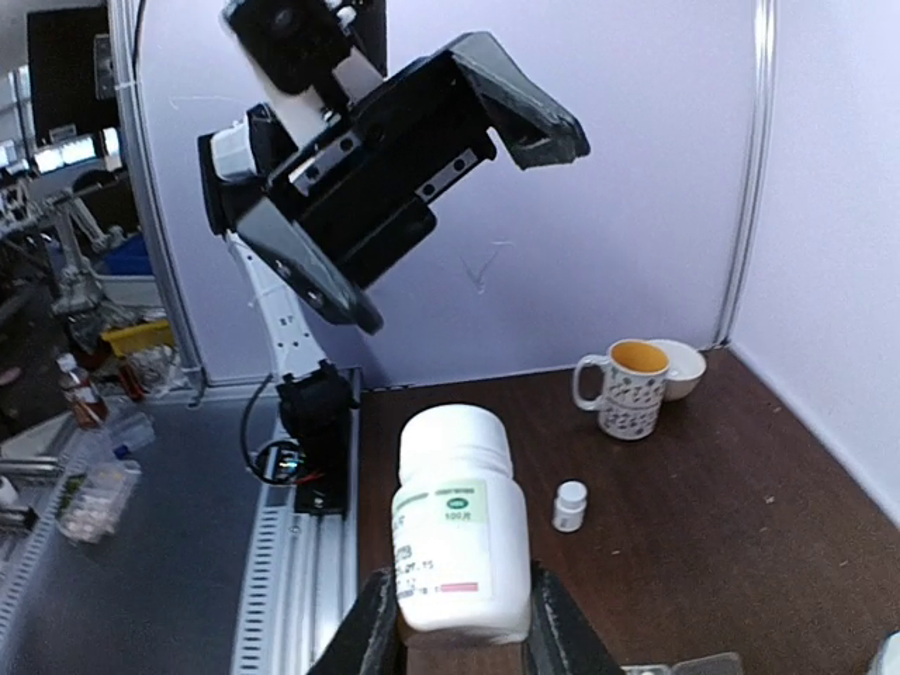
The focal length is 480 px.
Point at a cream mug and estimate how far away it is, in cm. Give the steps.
Position in the image: (613, 407)
Edges: (608, 434), (628, 339)
Span in the image = √((628 - 608)² + (434 - 339)²) = 97 px
Real span ≈ 13.6 cm
Distance from the camera = focal length × real span / span in the image = 480 × 13.6 / 97 = 67.3 cm
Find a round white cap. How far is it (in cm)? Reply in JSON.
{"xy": [573, 492], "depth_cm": 49.3}
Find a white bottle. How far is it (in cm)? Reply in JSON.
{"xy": [460, 521], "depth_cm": 8.4}
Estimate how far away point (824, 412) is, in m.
0.618
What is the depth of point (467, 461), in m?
0.094
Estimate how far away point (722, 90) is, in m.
0.657
